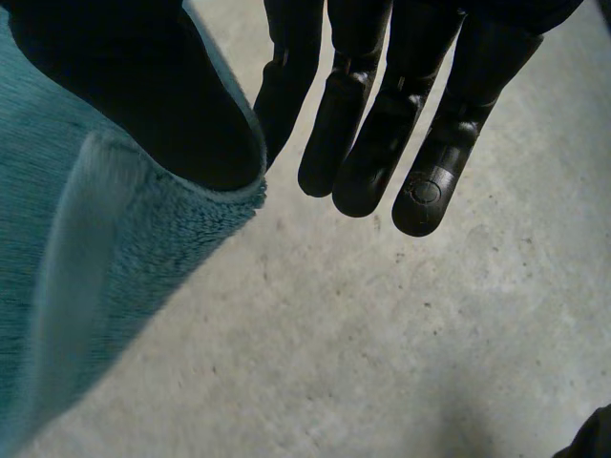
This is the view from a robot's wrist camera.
(1) how far apart the grey wall at (383, 333) and point (342, 229)
A: 3.8 inches
B: 7.2 inches
C: 2.0 inches
Solution: B
(2) Camera distance of the grey wall at (383, 333)?
A: 40.0 inches
B: 24.2 inches
C: 66.3 inches
Solution: B
(3) Between point (495, 413) and point (455, 312), what's the distance?
A: 11.6 inches
B: 5.6 inches
C: 8.1 inches
Solution: C
